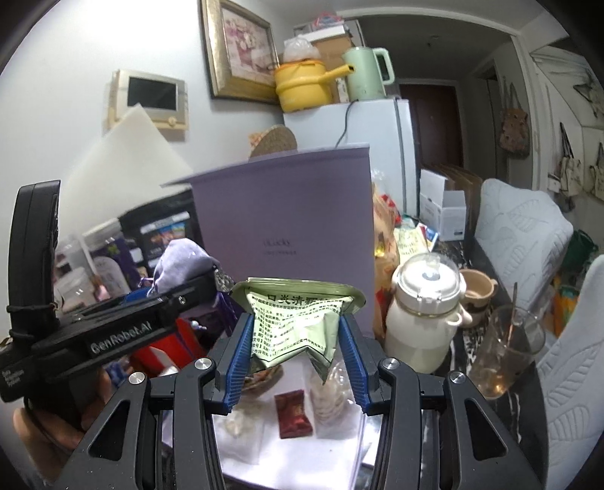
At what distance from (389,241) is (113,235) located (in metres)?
0.329

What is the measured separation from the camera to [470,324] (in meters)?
0.298

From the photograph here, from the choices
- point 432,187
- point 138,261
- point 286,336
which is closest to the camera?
point 286,336

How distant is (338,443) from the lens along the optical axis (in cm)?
20.2

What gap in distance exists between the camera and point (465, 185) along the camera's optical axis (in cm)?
70.9

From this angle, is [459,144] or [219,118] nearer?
[219,118]

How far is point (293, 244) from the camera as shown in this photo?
0.864ft

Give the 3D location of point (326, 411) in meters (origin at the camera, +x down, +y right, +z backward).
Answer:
(0.177, 0.033, -0.222)

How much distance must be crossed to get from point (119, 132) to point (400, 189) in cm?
89.6

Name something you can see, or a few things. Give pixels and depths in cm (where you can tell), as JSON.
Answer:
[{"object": "glass", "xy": [506, 351]}, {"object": "open box", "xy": [287, 467]}, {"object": "packet", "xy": [298, 324], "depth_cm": 11.1}, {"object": "small wrapped sachet", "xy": [293, 413], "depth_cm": 24.3}, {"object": "lidded pot", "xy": [425, 309], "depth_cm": 21.2}]

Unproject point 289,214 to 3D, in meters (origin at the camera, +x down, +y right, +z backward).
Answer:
(-0.046, -0.009, -0.250)

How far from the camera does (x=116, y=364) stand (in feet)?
0.649

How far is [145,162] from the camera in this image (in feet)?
1.287

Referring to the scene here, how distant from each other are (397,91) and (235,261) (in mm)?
3713

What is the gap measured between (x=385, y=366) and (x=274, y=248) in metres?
0.215

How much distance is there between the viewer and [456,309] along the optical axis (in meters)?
0.213

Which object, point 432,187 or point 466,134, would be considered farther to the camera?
point 466,134

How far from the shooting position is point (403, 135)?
2.305ft
